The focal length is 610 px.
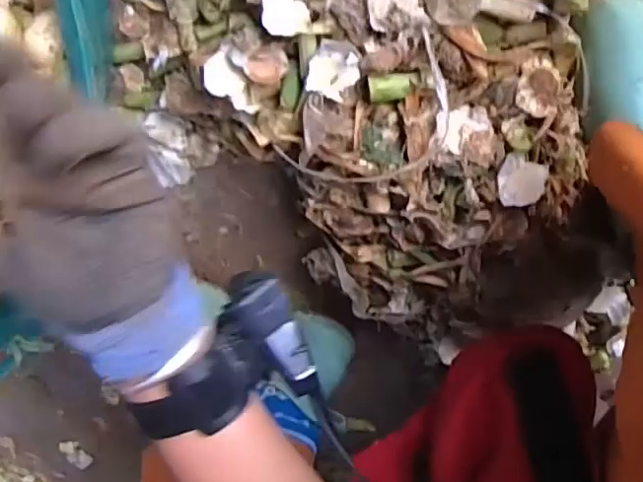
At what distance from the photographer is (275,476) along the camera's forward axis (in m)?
0.300

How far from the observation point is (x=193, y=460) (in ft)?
1.005

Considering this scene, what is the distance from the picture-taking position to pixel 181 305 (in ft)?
0.960

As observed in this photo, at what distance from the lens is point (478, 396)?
1.342 ft

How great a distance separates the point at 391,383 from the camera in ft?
2.204

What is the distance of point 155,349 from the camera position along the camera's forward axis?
0.287 metres

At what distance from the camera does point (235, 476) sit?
30.1 cm
